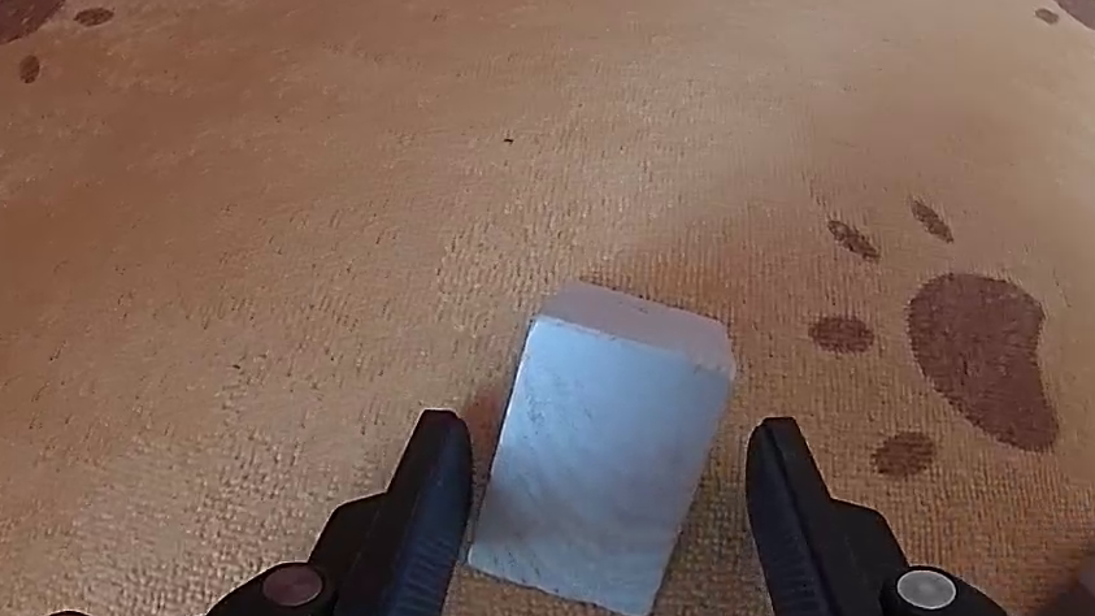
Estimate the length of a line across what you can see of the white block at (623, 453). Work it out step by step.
Physical size: about 2.8 cm
Edges: (505, 418), (699, 476)
Apparent size = sqrt((699 - 505)^2 + (476 - 418)^2) = 202 px
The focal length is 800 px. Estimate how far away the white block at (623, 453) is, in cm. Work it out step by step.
Distance from the camera = focal length * physical size / apparent size = 800 * 2.8 / 202 = 11.1 cm
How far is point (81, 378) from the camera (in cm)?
12.1
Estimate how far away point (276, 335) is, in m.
0.135
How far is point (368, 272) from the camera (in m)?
0.146
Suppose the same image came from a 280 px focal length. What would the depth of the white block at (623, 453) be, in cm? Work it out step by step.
Distance from the camera = focal length * physical size / apparent size = 280 * 2.8 / 202 = 3.9 cm
